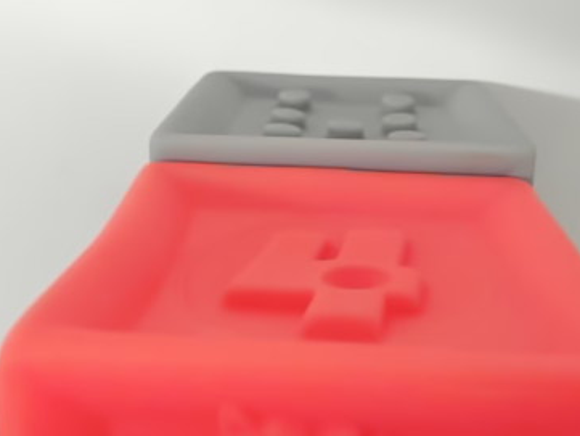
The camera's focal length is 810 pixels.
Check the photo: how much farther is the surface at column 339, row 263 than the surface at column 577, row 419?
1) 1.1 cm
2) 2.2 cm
2

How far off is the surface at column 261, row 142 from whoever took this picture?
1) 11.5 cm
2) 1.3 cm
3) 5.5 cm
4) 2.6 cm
1

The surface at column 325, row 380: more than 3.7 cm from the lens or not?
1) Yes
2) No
1

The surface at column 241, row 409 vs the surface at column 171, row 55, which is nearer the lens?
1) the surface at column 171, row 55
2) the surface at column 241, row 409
2

